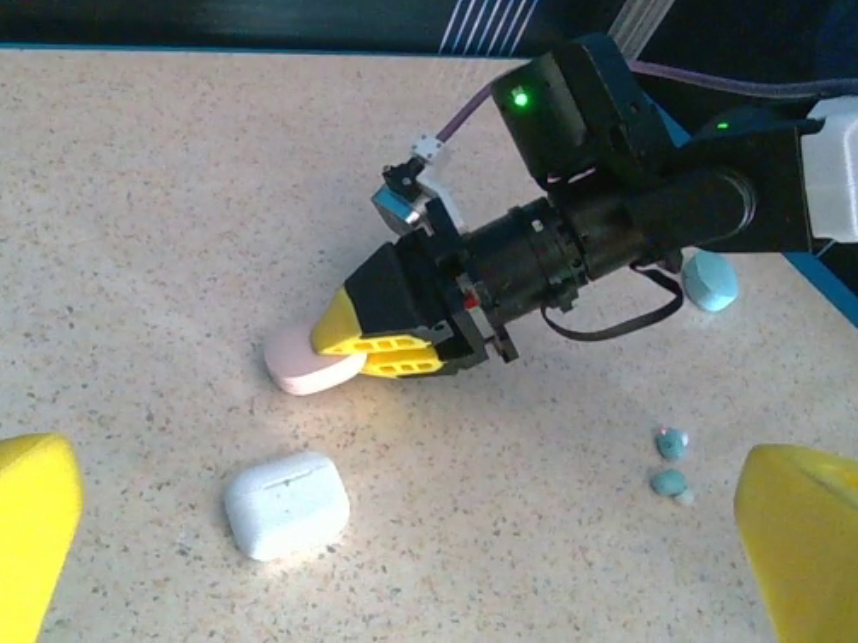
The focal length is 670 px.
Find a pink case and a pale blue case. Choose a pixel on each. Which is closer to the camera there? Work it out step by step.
Pink case: pixel (304, 362), depth ≈ 37.9 cm
Pale blue case: pixel (710, 282), depth ≈ 57.2 cm
Comparison: 37.9 < 57.2
Answer: pink case
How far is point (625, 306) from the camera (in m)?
0.551
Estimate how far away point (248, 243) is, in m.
0.465
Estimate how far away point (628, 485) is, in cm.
42.5
